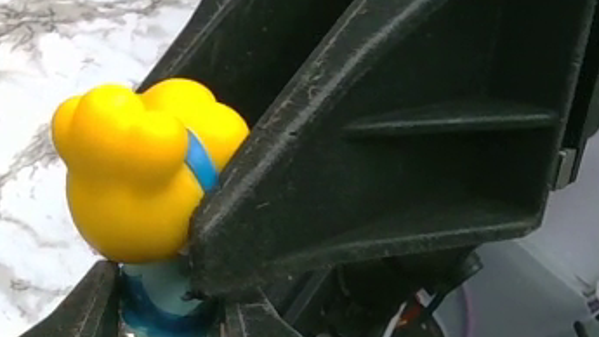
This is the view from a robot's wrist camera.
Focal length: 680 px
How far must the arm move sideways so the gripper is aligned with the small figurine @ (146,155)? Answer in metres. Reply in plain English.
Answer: Around 0.002 m left.
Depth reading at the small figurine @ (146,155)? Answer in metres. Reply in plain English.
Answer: I'd estimate 0.101 m.
